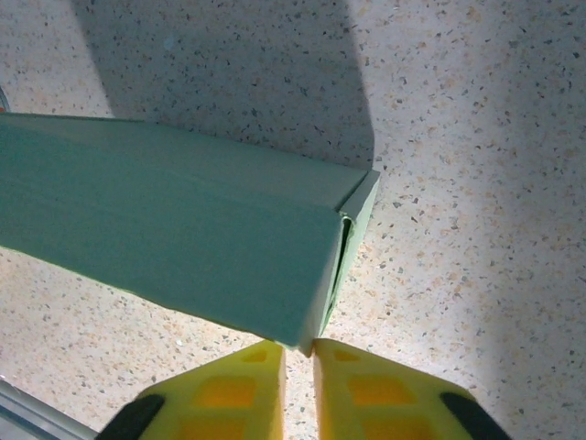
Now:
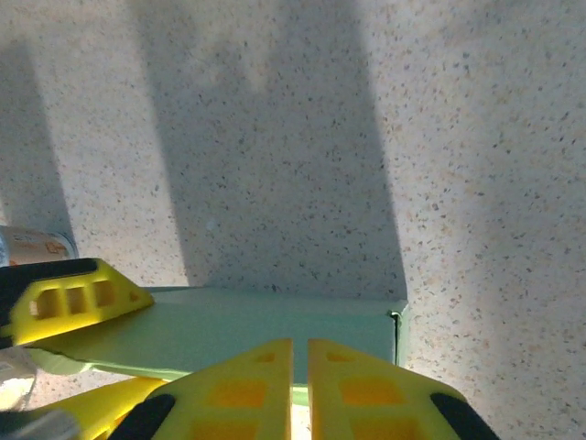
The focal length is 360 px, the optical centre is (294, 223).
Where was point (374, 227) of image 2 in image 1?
[378, 21]
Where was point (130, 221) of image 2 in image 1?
[65, 50]
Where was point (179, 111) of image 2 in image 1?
out of view
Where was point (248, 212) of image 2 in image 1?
[215, 19]
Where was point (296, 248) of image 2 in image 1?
[279, 60]
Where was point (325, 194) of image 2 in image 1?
out of view
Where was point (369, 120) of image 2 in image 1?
out of view
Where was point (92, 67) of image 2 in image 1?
out of view
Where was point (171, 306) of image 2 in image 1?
moved
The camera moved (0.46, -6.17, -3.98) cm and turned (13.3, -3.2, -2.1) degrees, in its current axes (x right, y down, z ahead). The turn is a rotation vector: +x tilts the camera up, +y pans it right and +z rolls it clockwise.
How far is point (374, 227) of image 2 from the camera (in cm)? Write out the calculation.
Same point in image 1: (378, 21)
Lens distortion: small
Without the rotation = (378, 21) rotated by (-13.3, 3.2, 2.1) degrees = (396, 121)
Disparity in y = 121 - 227 = -106 px
Pixels from centre = 121 - 223 = -102 px
Depth = (focal length * move down - pixels from centre * move ahead) / disparity = (360 * (-6.17) - (-102) * (-3.98)) / (-106) = (-2221.2 - 405.96) / (-106) = -2627.16 / (-106) = 24.8 cm
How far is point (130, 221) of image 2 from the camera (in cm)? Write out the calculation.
Same point in image 1: (65, 50)
Lens distortion: small
Without the rotation = (65, 50) rotated by (-13.3, 3.2, 2.1) degrees = (113, 141)
Disparity in y = 141 - 221 = -80 px
Pixels from centre = 141 - 223 = -82 px
Depth = (focal length * move down - pixels from centre * move ahead) / disparity = (360 * (-6.17) - (-82) * (-3.98)) / (-80) = (-2221.2 - 326.36) / (-80) = -2547.56 / (-80) = 31.8 cm
